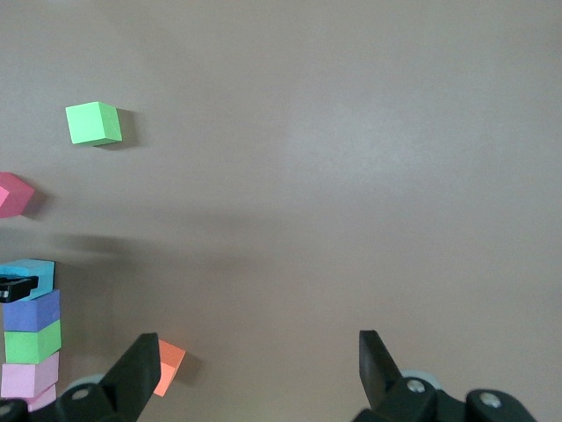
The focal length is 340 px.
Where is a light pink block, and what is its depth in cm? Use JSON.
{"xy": [29, 375], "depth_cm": 60.9}
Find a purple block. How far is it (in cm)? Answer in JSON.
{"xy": [32, 310], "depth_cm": 59.6}
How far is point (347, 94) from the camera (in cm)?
59.5
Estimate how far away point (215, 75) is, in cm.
60.2
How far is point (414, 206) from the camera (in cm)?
61.1
